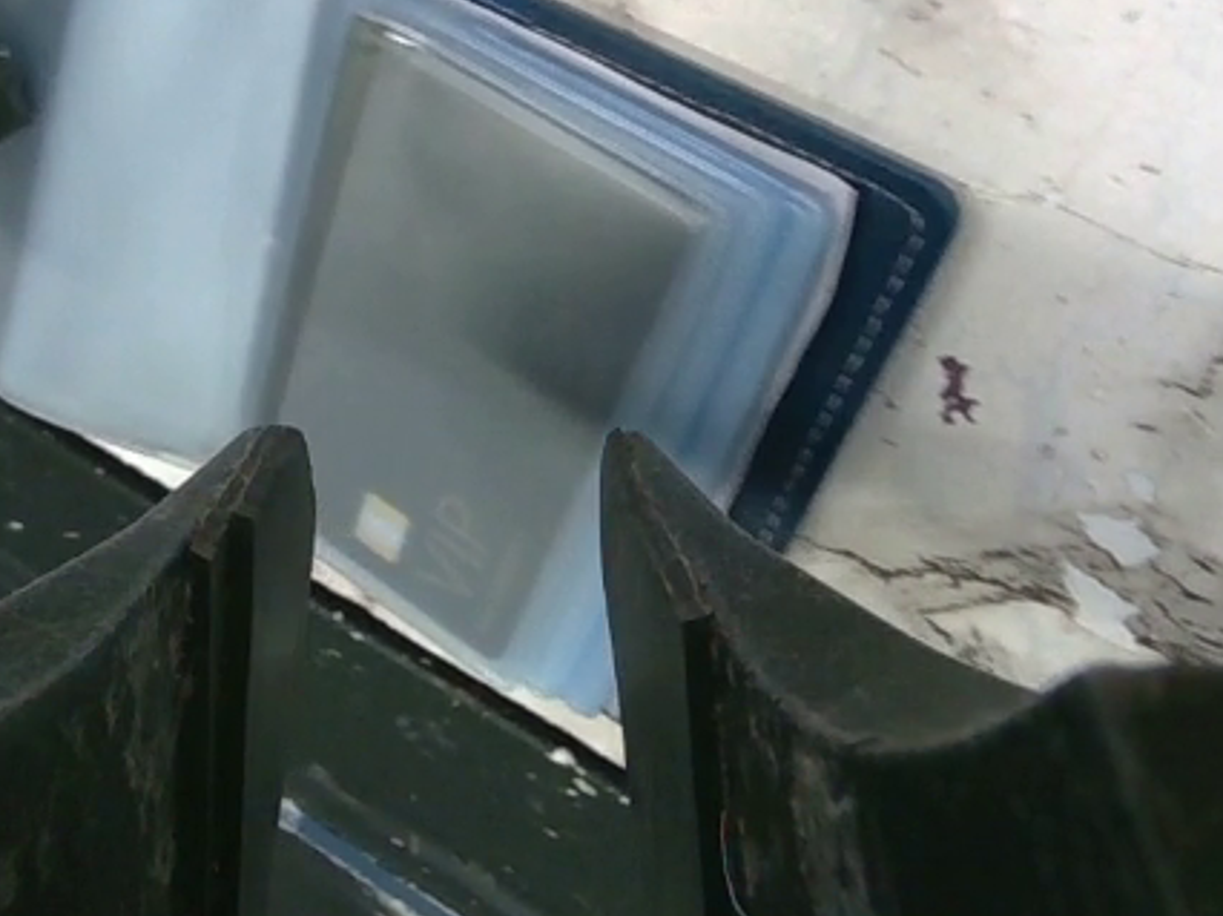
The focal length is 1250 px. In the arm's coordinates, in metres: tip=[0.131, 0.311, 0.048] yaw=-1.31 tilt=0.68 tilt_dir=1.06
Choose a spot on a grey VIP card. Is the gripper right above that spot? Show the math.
Grey VIP card: at (500, 251)
Where the gripper would land: (556, 369)
Error right in the image ≈ -0.008 m
Error up in the image ≈ 0.017 m
Image right, in the arm's axes = (cos(yaw), sin(yaw)) = (cos(-1.31), sin(-1.31)) = (0.258, -0.966)
Image up, in the arm's axes = (-sin(yaw), cos(yaw)) = (0.966, 0.258)
Move = error right × image right + error up × image up = -0.008 × (0.258, -0.966) + 0.017 × (0.966, 0.258) = (0.014, 0.012) m
New position = tip + move = (0.131, 0.311) + (0.014, 0.012) = (0.145, 0.323) m
Distance to move = √(0.014² + 0.012²) = 0.018 m
Lined up (within 0.02 m)? 0.018 < 0.02, so yes
